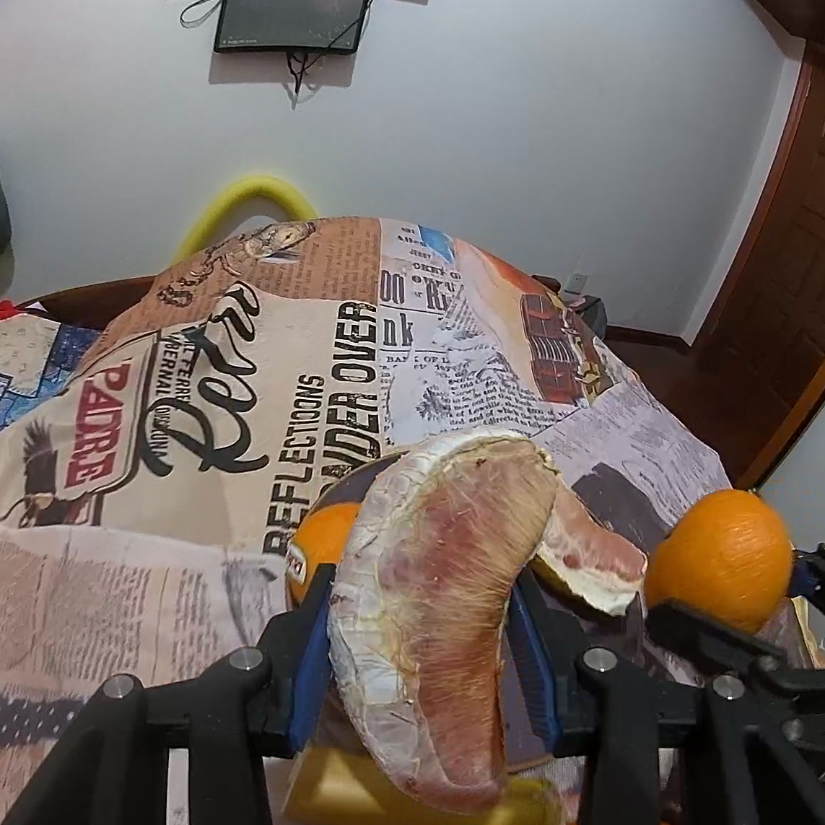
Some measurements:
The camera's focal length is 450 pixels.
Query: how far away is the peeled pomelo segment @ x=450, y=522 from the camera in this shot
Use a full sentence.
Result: As far as I can tell, the peeled pomelo segment @ x=450, y=522 is 3.9 inches from the camera.
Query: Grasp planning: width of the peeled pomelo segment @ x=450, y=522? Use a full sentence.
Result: The estimated width of the peeled pomelo segment @ x=450, y=522 is 1.5 inches.
